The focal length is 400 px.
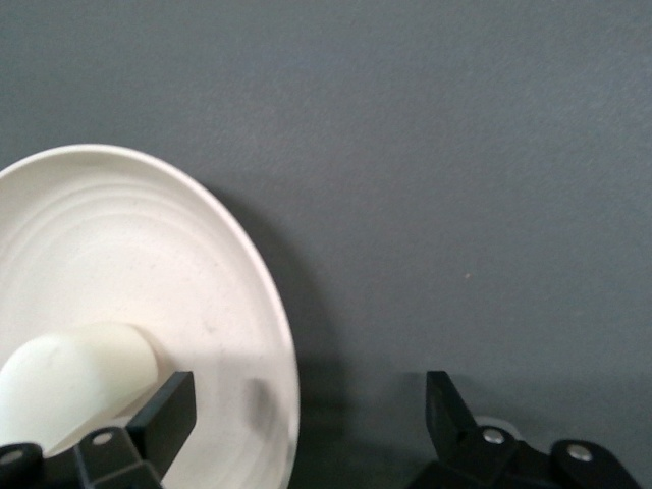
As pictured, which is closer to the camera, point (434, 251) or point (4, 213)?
point (434, 251)

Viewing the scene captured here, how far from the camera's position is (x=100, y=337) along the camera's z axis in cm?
16.2

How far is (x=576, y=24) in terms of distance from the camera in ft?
0.487

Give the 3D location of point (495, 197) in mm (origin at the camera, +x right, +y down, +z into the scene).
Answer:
(65, -19, 154)

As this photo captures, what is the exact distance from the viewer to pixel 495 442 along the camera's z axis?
3.97 inches

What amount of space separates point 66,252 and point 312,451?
147 millimetres

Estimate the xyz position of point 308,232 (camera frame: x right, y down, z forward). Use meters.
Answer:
(-0.009, -0.006, 0.171)

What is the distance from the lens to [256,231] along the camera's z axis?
0.580 feet

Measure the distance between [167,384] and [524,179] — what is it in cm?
15.3

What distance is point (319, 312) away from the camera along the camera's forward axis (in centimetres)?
16.9

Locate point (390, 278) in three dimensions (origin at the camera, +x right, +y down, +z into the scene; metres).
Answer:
(0.026, 0.013, 0.163)

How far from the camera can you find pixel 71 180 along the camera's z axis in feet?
0.573

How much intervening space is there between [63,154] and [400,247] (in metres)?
0.145

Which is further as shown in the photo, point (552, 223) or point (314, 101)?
point (314, 101)

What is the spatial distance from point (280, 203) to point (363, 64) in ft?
0.226

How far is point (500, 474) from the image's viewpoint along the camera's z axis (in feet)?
0.299

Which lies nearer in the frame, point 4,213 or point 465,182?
point 465,182

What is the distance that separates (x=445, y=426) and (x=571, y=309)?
0.069m

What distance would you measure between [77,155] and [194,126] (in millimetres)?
50

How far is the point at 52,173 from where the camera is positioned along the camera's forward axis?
6.77 inches

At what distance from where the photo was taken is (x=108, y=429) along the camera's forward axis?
112mm
